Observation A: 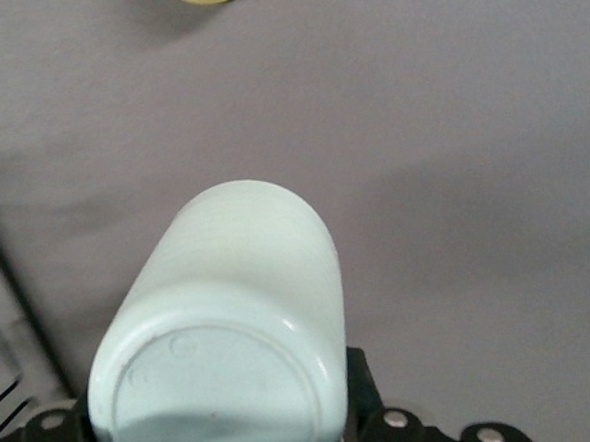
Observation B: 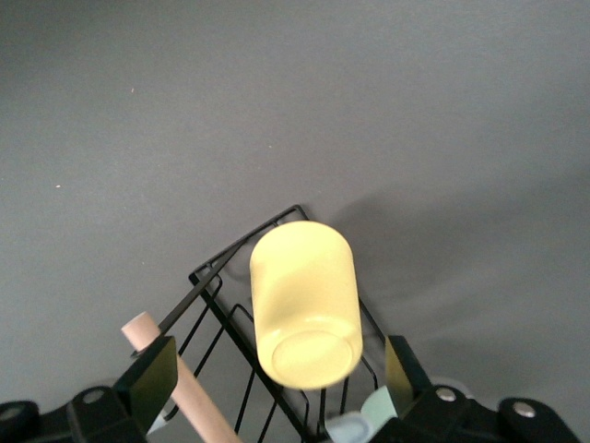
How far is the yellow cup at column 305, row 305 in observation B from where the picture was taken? Maybe 0.184 meters.
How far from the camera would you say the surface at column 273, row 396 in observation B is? That's 0.377 meters.
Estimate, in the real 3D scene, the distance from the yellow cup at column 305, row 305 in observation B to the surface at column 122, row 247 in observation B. Roughly 0.258 meters in a straight line.
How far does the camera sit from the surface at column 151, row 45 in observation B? 0.313 meters or so.
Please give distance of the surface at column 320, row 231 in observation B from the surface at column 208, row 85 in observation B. It's about 0.184 meters.
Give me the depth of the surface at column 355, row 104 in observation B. Around 0.304 meters.
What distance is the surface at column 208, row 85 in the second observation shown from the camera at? That's 0.315 meters.
